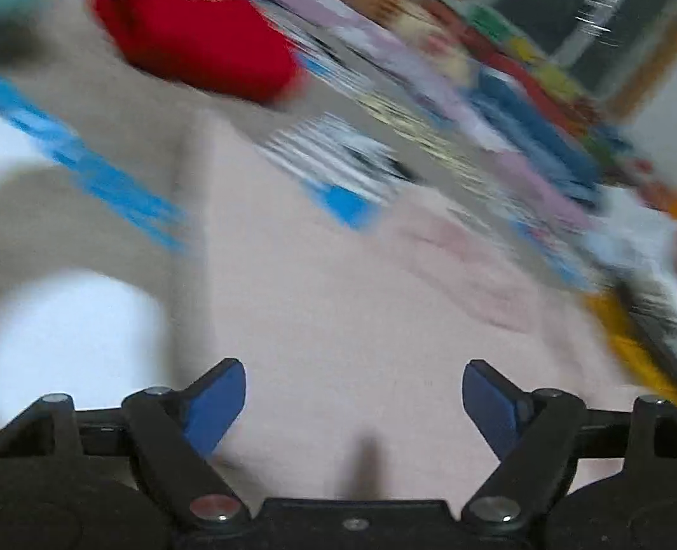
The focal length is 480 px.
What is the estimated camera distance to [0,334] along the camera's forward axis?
136 mm

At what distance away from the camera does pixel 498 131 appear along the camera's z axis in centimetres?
128.1

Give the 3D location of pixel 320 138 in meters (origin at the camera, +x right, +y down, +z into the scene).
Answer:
(-0.020, -0.143, 0.486)

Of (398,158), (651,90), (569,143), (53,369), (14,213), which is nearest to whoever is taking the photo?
(53,369)

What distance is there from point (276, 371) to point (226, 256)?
0.231 ft

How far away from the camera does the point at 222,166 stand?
302mm

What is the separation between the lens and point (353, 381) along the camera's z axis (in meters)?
0.229

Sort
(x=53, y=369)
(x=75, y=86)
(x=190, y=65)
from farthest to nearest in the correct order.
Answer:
1. (x=190, y=65)
2. (x=75, y=86)
3. (x=53, y=369)

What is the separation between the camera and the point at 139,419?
8.5 centimetres

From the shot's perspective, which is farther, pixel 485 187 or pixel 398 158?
pixel 485 187

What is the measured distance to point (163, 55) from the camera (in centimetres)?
33.9

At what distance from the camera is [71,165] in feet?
0.703

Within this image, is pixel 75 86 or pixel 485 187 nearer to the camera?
pixel 75 86

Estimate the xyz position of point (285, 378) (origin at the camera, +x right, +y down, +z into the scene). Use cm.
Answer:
(-2.3, 4.5, 20.4)

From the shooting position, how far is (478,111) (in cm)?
127.3

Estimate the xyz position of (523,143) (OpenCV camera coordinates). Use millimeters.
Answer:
(543, -386, 1288)

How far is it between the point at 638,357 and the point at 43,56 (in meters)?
0.768

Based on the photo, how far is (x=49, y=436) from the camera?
77 millimetres

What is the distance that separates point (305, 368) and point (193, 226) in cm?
9.6

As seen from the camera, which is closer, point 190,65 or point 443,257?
point 190,65

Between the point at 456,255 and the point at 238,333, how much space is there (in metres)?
0.275

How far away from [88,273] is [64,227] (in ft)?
0.091

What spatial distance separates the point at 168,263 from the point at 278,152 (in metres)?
0.203
